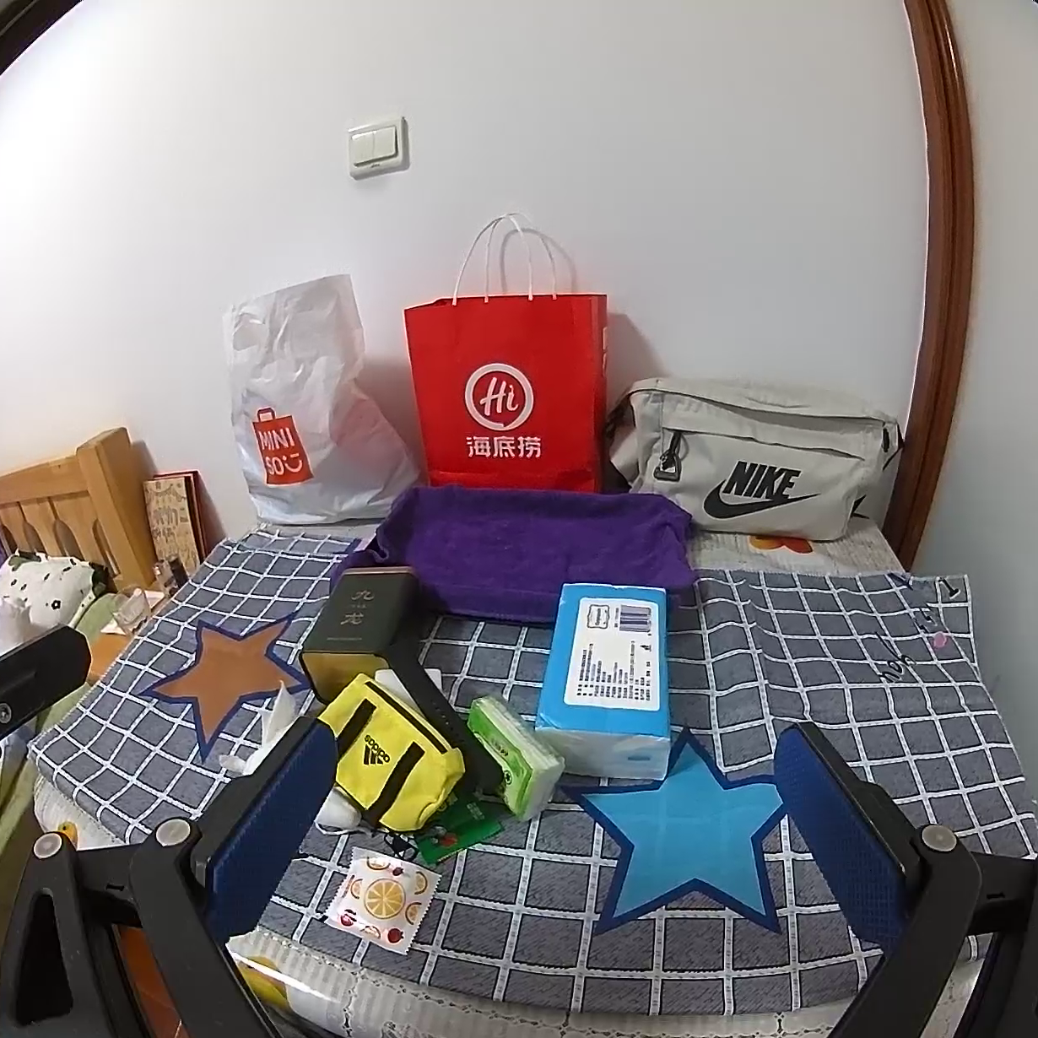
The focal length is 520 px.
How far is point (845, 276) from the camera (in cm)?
55.6
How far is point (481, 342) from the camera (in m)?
0.567
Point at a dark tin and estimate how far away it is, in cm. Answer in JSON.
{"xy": [365, 625], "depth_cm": 40.1}
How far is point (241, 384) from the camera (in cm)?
53.8
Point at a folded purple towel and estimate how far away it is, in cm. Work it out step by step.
Pixel: (538, 545)
Edges: (364, 548), (690, 563)
Size in the image = sqrt((690 - 364)^2 + (563 - 548)^2) = 326 px
Physical size: about 35.9 cm
Distance from the camera = focal length * physical size / size in the image = 520 * 35.9 / 326 = 57.3 cm
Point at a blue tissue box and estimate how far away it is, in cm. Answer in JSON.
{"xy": [614, 667], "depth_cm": 36.7}
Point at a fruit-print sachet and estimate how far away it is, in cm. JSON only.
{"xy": [382, 900], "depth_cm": 26.9}
